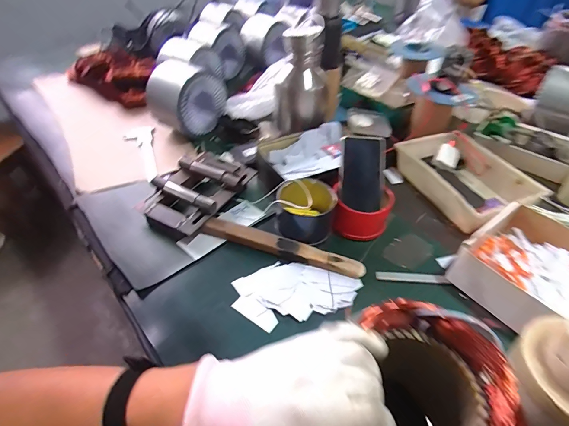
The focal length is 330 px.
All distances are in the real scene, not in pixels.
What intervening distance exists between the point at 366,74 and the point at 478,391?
2.700 ft

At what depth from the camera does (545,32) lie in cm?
115.7

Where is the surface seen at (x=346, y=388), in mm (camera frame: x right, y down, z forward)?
(42, 119, 224)

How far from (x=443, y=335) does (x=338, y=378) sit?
0.409ft

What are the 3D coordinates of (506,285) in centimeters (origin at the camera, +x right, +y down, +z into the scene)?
(32.1, 10.6, 47.1)

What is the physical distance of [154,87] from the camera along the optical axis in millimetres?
760

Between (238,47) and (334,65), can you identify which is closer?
(334,65)

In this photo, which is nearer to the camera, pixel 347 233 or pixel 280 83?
pixel 347 233

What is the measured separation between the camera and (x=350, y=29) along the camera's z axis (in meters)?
1.242

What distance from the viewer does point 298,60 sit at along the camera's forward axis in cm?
68.8

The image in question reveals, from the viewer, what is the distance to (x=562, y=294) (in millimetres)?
441

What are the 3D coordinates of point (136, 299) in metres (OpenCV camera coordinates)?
(-0.217, 0.127, 0.490)

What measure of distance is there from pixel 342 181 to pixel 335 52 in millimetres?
374

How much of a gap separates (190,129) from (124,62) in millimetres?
433

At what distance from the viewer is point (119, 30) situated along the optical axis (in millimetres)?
1124

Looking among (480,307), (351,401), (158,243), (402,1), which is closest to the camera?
(351,401)

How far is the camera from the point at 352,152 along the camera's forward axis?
0.600m

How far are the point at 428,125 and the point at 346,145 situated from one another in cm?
25.4

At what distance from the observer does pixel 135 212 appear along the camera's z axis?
574 mm

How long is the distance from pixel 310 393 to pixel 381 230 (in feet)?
1.328

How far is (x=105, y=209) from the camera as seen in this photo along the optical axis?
608mm

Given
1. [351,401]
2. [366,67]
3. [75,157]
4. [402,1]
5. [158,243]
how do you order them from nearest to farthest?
[351,401] → [158,243] → [366,67] → [75,157] → [402,1]

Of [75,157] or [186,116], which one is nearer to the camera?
[186,116]
